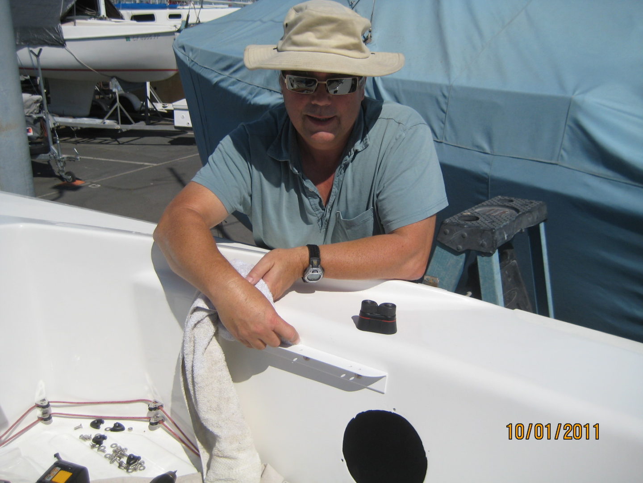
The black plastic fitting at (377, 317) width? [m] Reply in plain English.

Best guess: 0.06 meters.

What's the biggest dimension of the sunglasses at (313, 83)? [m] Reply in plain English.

Somewhere around 0.14 meters.

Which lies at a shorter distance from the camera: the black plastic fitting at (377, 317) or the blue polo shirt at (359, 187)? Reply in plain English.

The nearer one is the black plastic fitting.

